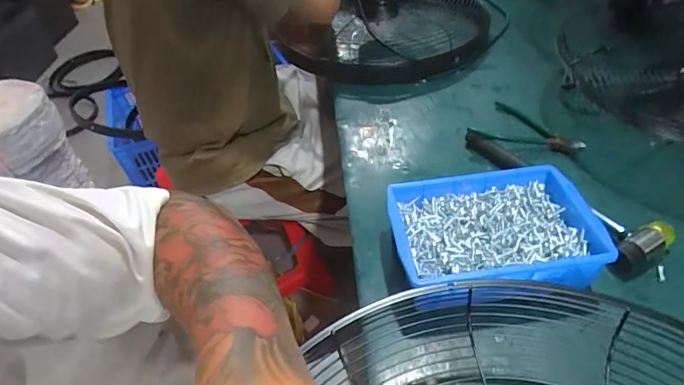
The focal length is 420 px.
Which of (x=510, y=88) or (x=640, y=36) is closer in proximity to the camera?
(x=510, y=88)

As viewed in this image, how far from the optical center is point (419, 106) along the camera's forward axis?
677 millimetres

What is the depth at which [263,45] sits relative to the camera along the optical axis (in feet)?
2.718

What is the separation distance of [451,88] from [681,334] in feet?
1.604

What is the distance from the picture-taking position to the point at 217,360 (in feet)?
0.670

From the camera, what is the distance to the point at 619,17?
0.764 metres

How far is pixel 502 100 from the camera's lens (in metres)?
0.679

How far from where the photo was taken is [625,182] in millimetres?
520

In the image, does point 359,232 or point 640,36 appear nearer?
point 359,232

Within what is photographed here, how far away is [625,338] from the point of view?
1.032 ft

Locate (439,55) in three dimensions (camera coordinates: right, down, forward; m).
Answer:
(0.168, -0.236, 0.725)

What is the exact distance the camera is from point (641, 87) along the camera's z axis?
59.4 cm

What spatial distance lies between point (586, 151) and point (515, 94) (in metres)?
0.155

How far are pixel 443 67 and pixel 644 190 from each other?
1.179 ft

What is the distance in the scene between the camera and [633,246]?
42.9 cm

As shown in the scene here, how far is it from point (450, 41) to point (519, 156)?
0.270 m

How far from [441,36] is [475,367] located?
546 millimetres

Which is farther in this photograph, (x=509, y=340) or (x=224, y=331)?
(x=509, y=340)

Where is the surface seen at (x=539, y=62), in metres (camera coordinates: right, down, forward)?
(0.333, -0.218, 0.705)

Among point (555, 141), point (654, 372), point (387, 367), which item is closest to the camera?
point (654, 372)

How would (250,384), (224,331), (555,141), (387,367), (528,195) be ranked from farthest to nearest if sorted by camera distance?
(555,141) → (528,195) → (387,367) → (224,331) → (250,384)

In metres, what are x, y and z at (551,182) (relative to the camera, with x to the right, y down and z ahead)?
(0.234, -0.012, 0.470)

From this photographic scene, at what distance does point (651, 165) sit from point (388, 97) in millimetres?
383
